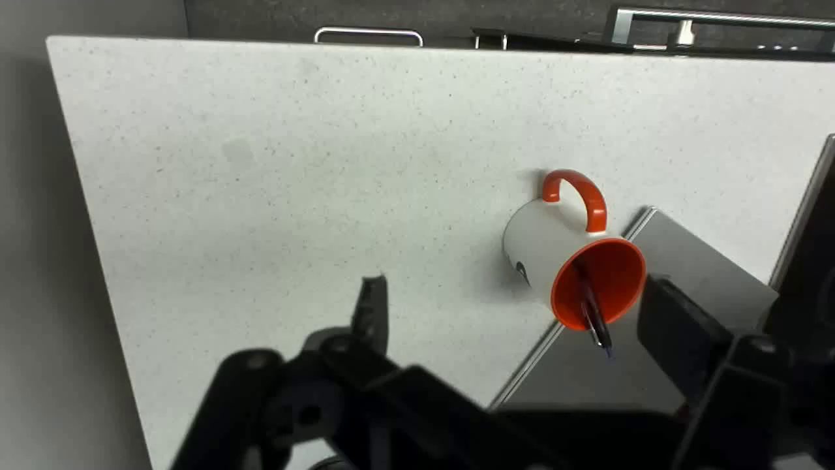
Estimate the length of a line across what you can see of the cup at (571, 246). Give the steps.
Physical size ~ 12.4 cm
Edge pixels: (533, 200), (625, 312)
Size in the image = sqrt((625 - 533)**2 + (312 - 200)**2) = 145 px
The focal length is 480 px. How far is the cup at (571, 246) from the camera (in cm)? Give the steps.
Distance = focal length * physical size / size in the image = 480 * 12.4 / 145 = 41.0 cm
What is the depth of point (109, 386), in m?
0.52
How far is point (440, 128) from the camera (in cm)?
40.0
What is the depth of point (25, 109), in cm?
39.9
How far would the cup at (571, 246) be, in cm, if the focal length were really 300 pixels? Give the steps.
Distance = focal length * physical size / size in the image = 300 * 12.4 / 145 = 25.7 cm
